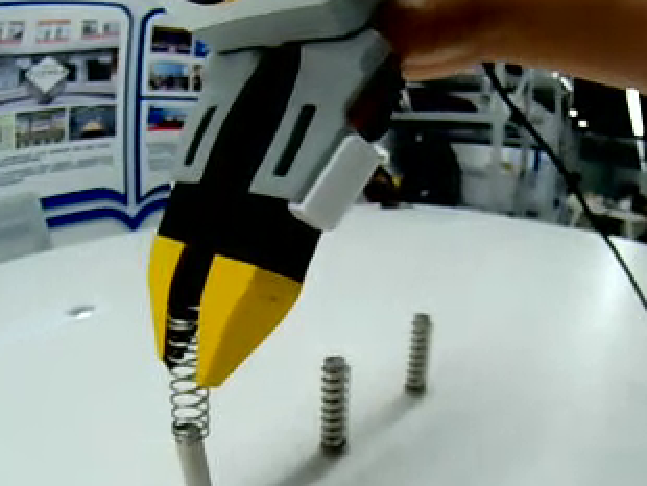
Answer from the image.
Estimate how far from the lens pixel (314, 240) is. about 14.4 cm
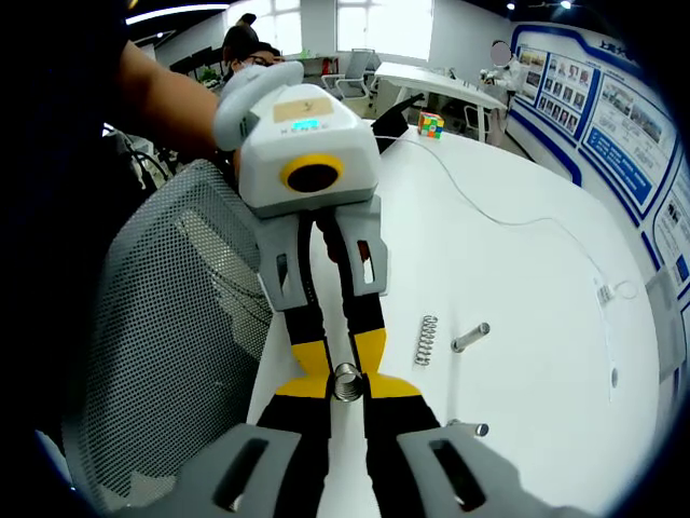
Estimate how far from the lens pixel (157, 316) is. about 14.0 cm
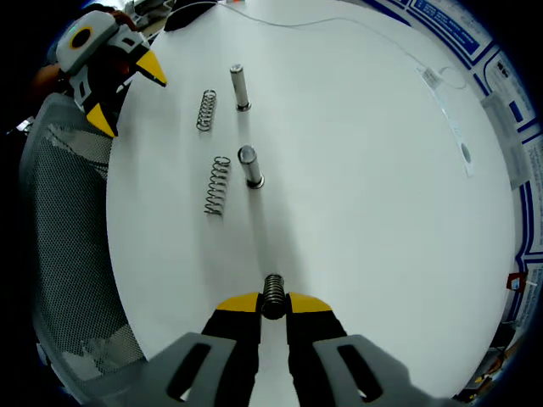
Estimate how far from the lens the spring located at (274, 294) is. about 11.0 cm
